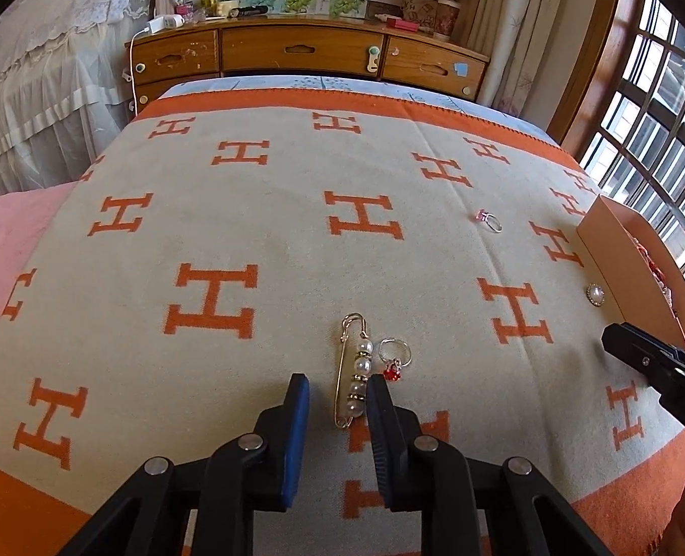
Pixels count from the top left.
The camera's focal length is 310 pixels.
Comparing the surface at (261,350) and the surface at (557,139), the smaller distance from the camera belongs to the surface at (261,350).
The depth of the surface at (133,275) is six inches.
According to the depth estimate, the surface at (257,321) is six inches from the camera.
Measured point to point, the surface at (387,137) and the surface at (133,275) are ten inches apart.
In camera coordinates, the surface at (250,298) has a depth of six inches.
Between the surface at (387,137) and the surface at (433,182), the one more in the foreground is the surface at (433,182).
